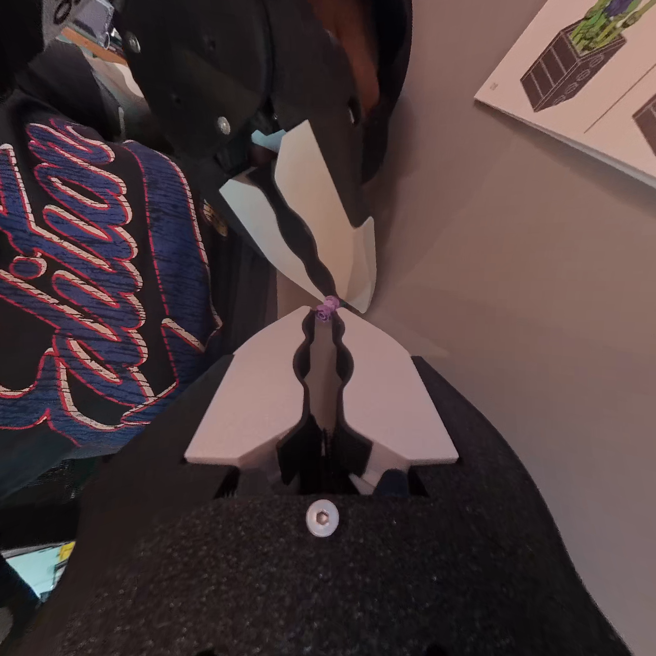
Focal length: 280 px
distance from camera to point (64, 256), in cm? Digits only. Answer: 18.1
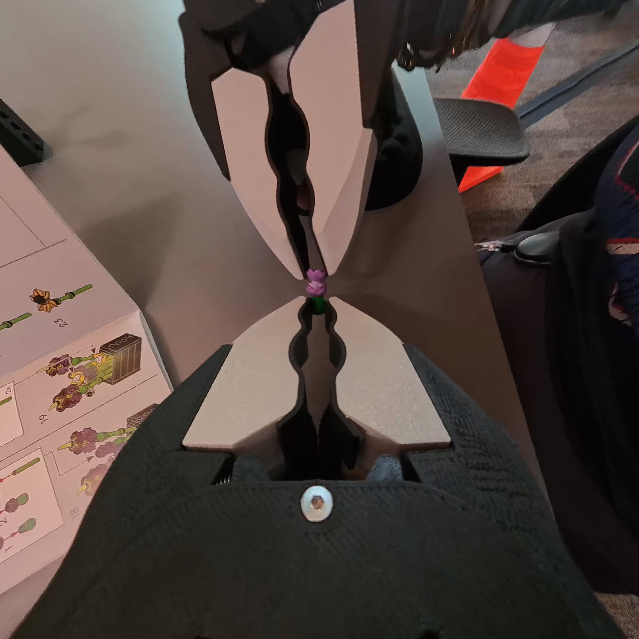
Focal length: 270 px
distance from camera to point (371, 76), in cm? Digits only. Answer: 9.2
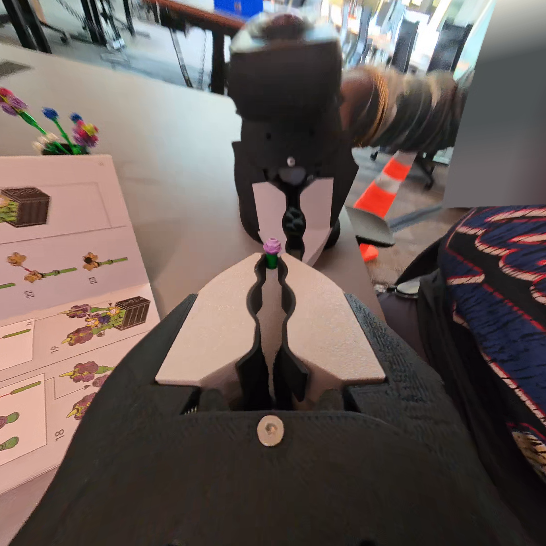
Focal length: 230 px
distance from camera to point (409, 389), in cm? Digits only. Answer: 6.1
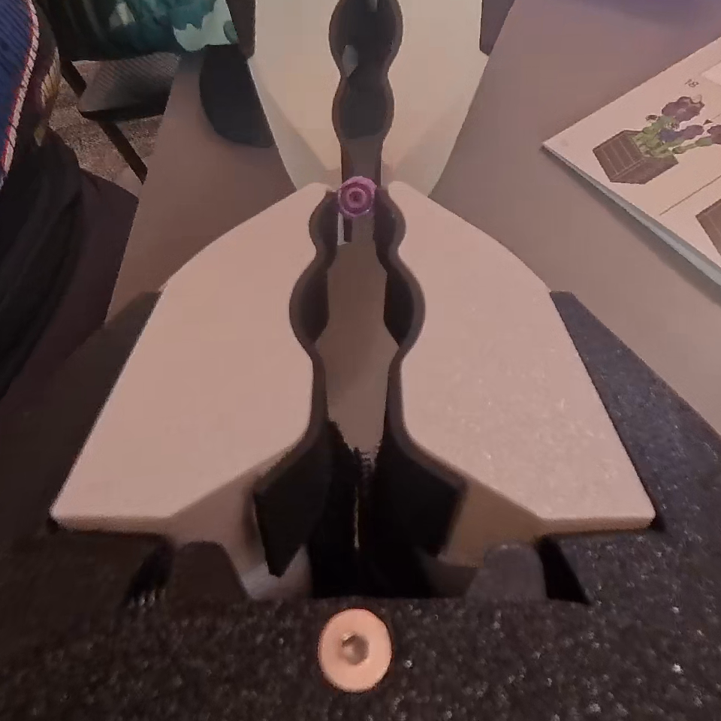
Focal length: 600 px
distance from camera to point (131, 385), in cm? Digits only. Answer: 8.2
